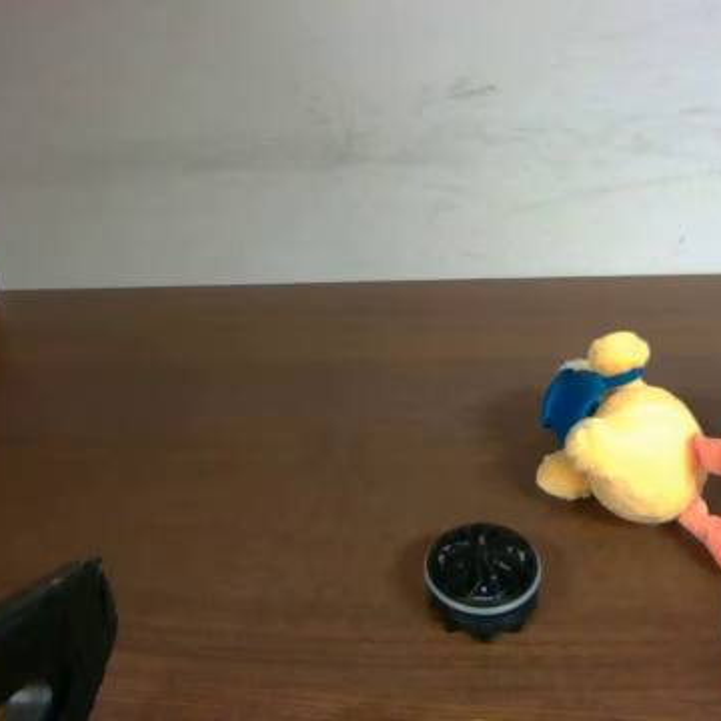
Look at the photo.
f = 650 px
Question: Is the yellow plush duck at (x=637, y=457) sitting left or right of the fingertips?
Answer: Right.

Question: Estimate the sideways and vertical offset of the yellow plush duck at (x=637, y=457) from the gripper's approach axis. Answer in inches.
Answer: Right 3.9 inches, down 4.0 inches.

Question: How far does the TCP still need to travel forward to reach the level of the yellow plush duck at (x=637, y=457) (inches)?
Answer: 7.2 inches.

